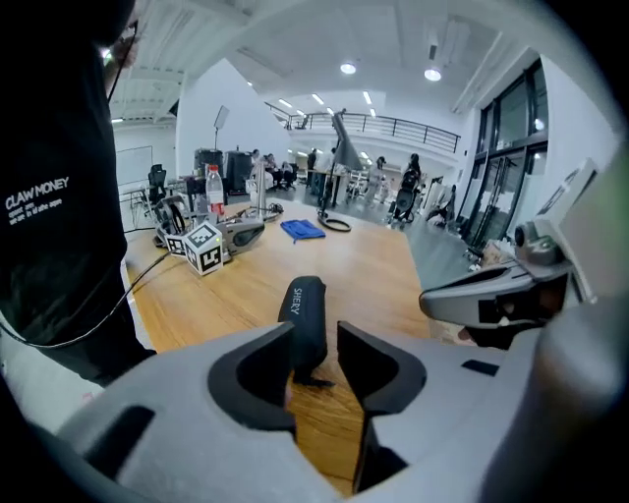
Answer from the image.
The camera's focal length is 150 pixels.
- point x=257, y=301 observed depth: 26.4 cm
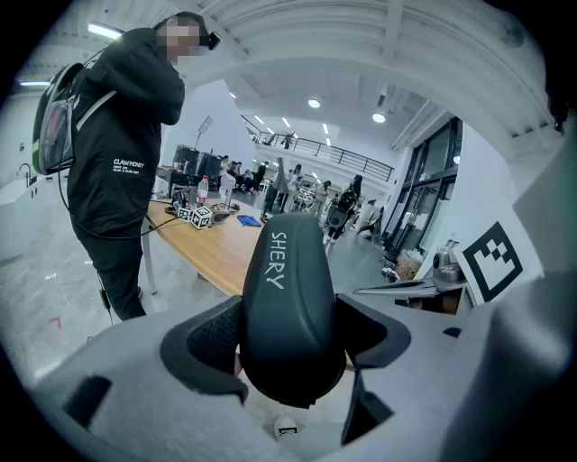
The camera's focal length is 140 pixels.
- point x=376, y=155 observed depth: 481.1 cm
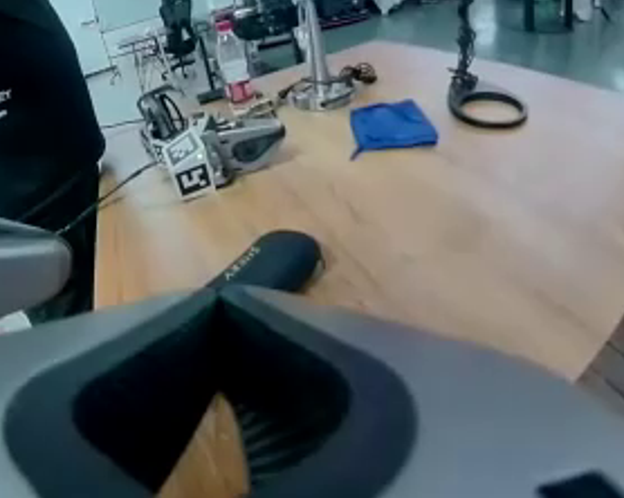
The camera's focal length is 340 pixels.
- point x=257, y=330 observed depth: 9.8 cm
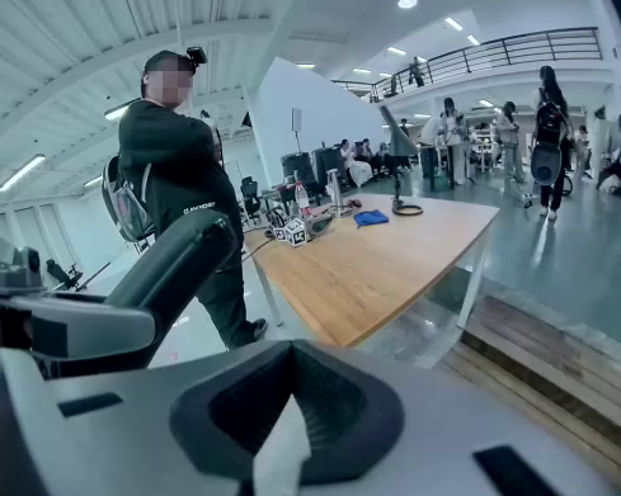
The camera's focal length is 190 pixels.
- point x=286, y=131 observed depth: 339.2 cm
